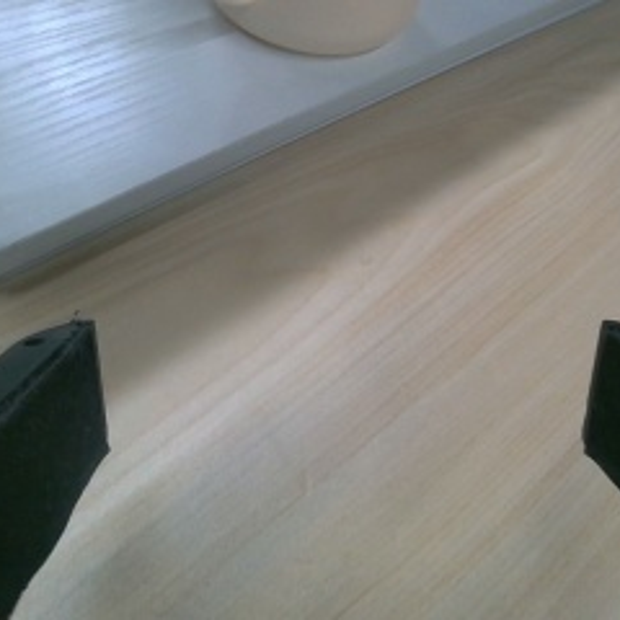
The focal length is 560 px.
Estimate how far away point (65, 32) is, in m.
0.20
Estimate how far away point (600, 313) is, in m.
0.18
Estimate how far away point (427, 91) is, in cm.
23.6
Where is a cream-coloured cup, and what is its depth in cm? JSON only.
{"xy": [316, 27], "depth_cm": 19.8}
